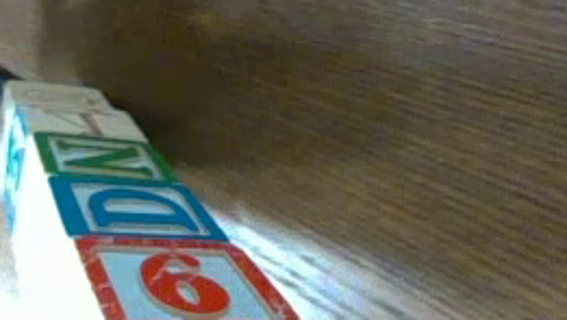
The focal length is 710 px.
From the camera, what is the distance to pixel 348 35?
157mm

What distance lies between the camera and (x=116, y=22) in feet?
0.714

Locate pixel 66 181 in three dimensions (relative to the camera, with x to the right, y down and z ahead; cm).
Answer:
(-4.5, 0.4, 14.2)

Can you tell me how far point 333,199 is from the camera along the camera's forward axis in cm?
16.1

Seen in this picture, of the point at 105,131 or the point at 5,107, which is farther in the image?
the point at 5,107

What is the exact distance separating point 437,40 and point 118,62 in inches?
4.39

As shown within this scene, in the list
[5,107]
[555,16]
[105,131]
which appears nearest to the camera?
[555,16]

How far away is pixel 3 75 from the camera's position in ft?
0.704

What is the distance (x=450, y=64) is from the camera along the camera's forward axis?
0.462 ft

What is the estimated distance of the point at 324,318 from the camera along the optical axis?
0.538 ft

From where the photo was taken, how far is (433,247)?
14.5cm

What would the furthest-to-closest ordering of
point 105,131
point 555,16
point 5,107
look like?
point 5,107
point 105,131
point 555,16

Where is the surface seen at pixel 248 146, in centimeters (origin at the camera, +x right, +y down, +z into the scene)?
(-0.9, -0.3, 17.9)

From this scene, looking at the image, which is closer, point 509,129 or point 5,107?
point 509,129

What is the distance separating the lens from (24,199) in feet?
0.510

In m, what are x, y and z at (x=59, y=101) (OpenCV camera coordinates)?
(-0.065, -0.017, 0.200)

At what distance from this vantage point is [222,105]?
7.31 inches

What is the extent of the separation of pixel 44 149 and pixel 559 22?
0.358 ft

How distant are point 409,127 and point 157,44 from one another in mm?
88

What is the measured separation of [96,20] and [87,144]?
74 millimetres
